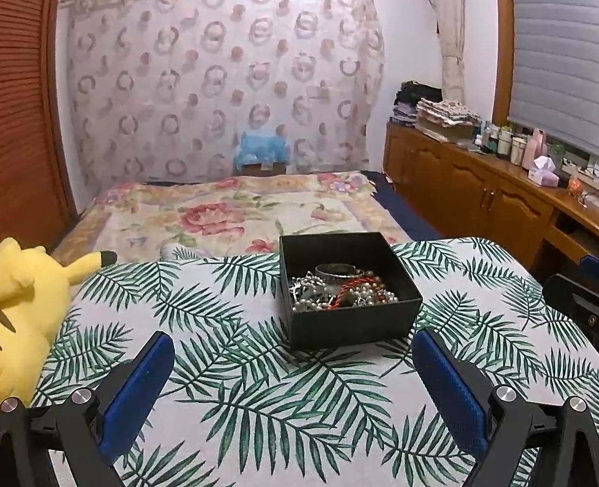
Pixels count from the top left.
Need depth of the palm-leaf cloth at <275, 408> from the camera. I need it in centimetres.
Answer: 22.5
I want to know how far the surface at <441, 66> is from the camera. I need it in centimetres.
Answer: 188.9
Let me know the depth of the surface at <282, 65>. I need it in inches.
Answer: 71.1
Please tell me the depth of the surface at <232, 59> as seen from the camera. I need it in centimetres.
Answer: 170.7
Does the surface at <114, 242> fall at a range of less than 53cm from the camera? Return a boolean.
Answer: False
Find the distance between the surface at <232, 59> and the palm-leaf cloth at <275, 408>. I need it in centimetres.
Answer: 207.2
